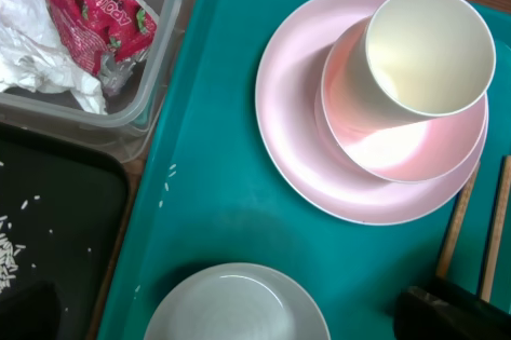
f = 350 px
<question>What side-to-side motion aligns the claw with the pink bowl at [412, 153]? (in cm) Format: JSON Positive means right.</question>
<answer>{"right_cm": 14.7}</answer>
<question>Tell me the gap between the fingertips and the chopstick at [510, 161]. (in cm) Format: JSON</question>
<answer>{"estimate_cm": 31.2}</answer>
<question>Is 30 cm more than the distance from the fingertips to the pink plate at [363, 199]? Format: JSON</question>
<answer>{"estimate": true}</answer>
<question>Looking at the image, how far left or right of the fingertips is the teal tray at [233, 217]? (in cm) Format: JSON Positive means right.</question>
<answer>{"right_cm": 0.4}</answer>
